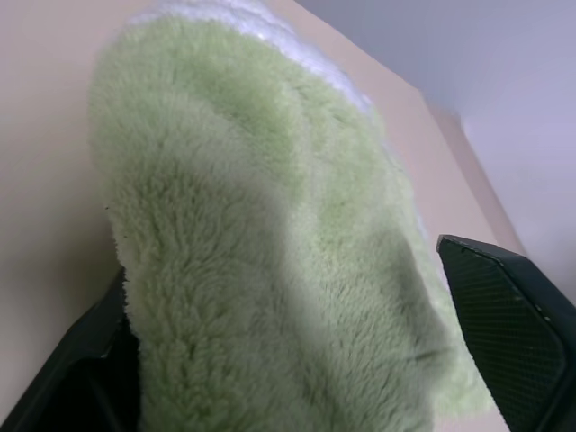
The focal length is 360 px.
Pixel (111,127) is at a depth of 6.1 cm.
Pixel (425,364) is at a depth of 9.0 cm.
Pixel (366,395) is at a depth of 7.8 cm.
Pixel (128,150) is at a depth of 6.1 cm.
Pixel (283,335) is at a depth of 6.7 cm.
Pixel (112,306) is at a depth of 6.1 cm.
